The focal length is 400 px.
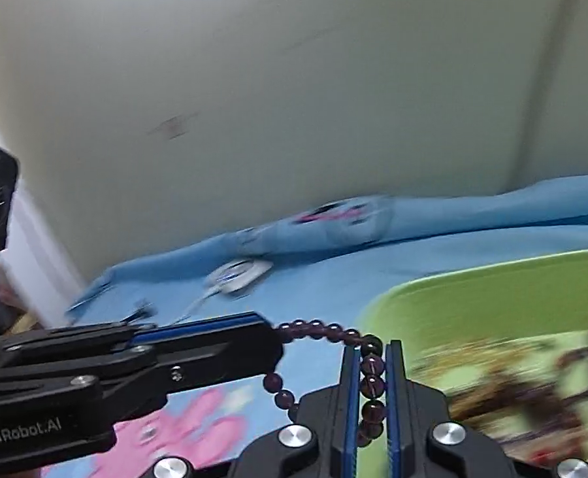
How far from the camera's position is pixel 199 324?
0.129 metres

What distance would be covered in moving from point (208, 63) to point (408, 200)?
25.9cm

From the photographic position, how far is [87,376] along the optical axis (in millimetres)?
91

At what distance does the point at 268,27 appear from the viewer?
1.156ft

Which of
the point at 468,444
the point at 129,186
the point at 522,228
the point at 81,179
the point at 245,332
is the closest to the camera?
the point at 468,444

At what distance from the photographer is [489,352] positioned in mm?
222

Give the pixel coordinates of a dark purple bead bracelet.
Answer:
(328, 333)

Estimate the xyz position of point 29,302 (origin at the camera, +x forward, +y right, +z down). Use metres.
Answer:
(0.761, -0.611, 0.128)

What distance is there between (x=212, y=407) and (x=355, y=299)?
15.8 cm

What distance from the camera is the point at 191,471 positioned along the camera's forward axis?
0.215 ft

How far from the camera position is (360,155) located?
38.9 centimetres

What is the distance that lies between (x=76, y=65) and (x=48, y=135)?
0.613ft

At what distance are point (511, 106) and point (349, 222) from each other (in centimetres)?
19.1

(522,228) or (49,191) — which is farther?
(49,191)

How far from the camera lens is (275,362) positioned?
130mm

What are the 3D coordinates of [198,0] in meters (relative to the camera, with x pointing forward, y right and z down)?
(0.365, -0.112, -0.249)

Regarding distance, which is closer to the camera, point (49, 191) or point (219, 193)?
point (219, 193)

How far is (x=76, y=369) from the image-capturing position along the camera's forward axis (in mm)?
98
